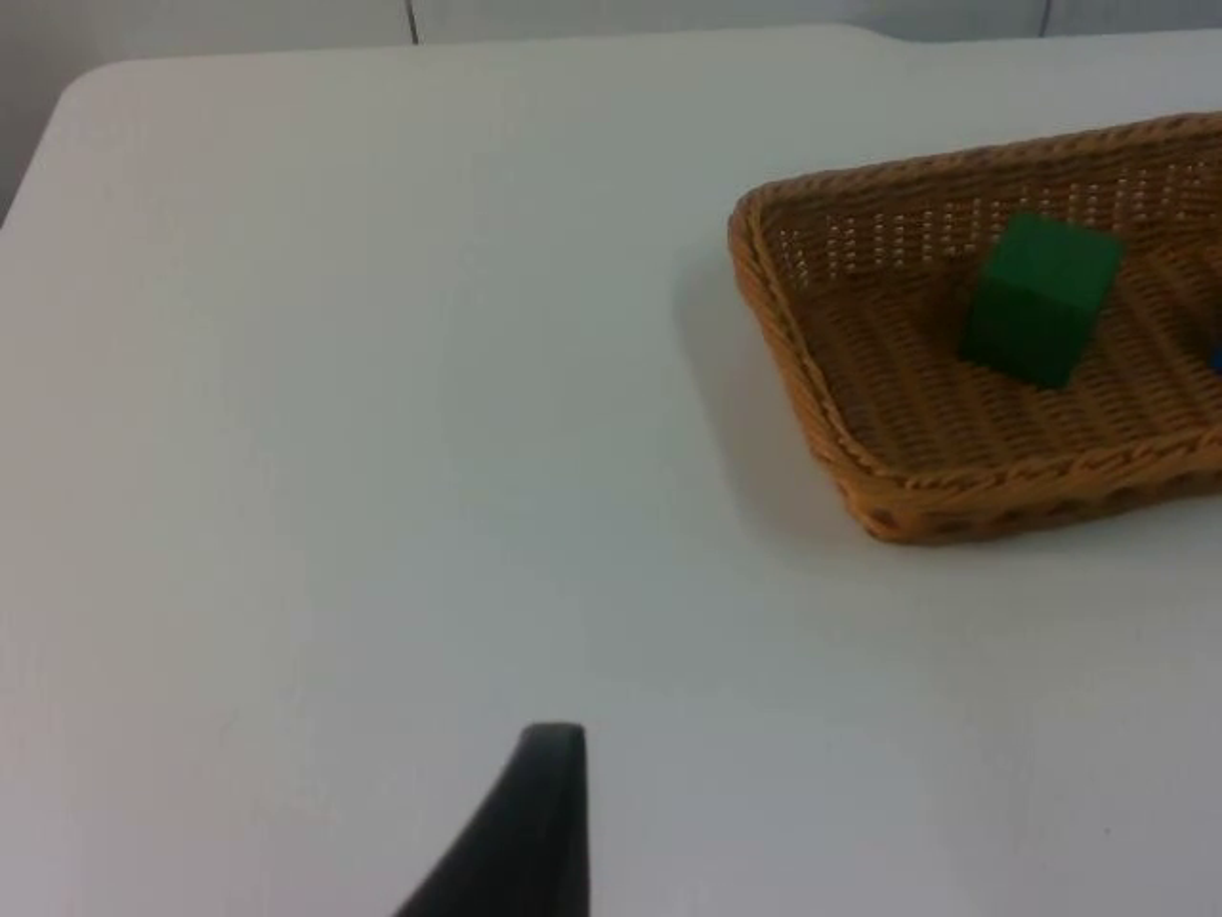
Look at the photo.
**The green cube — how wide is it in reality in cm? Roughly is fine. Leave out the unit.**
5

**Tell me the actual length of the green cube. [cm] Roughly is fine. Leave out the unit.**
7

**distance camera the basket
[cm] Roughly is fine. Leave out the unit.**
56

